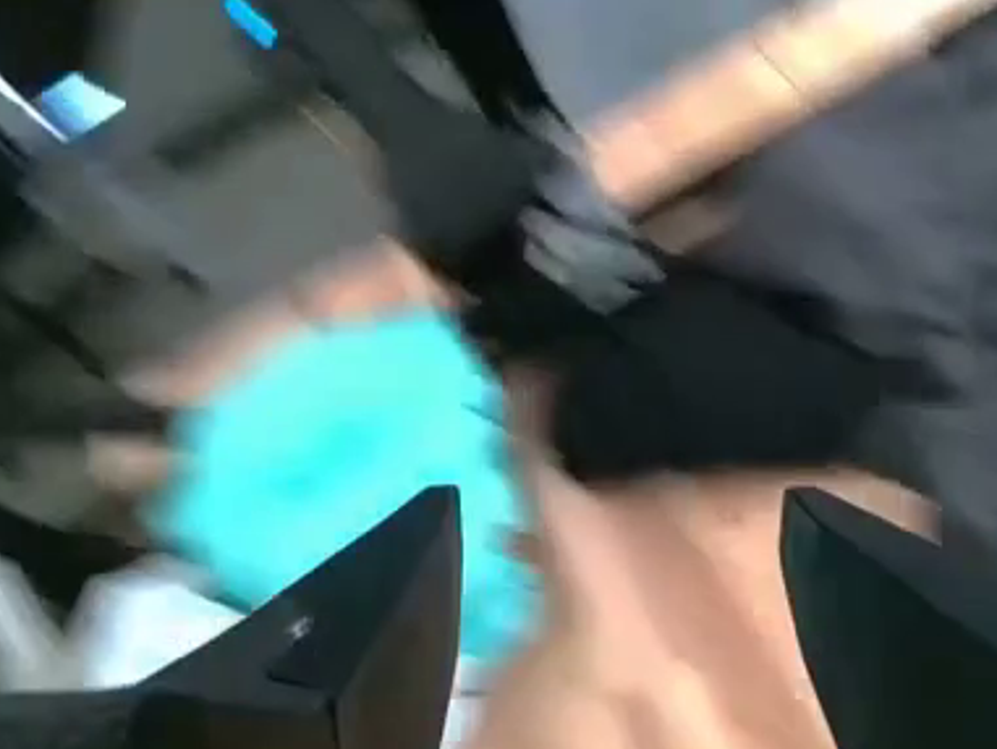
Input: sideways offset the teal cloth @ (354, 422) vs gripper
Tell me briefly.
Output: About 12.1 cm left.
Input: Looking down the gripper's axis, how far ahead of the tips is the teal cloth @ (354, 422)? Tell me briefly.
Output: Around 33.0 cm to go.
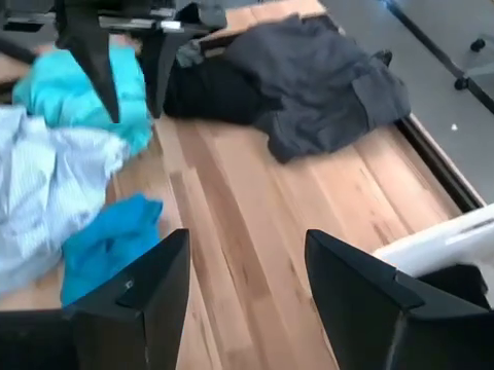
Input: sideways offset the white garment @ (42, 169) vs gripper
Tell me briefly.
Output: About 25.4 cm left.
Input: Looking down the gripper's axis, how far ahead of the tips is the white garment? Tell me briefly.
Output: Around 33.4 cm to go.
